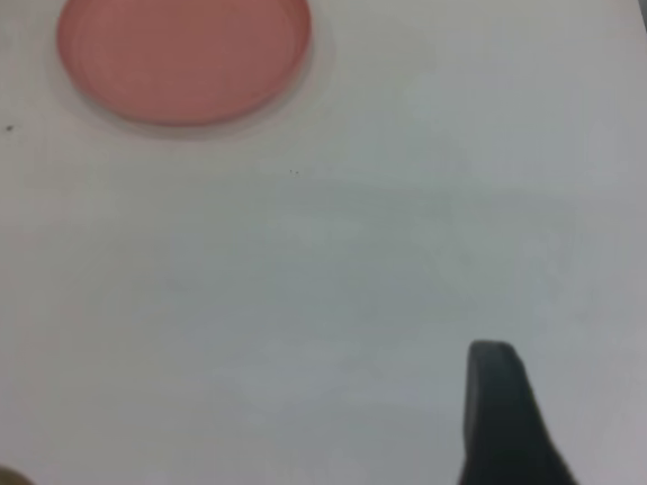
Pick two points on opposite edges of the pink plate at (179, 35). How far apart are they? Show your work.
Physical size ≈ 20.3 cm
Opposite edges: (57, 34), (309, 34)
Size in the image = 309 − 57 = 252 px
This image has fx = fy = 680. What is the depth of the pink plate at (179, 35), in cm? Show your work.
Depth = focal length × physical size ÷ size in the image = 680 × 20.3 ÷ 252 = 54.8 cm
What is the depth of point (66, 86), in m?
0.546
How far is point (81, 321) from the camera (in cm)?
44.7
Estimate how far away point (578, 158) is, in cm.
52.8
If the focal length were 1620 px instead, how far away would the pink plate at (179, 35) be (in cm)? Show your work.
Depth = focal length × physical size ÷ size in the image = 1620 × 20.3 ÷ 252 = 130.5 cm
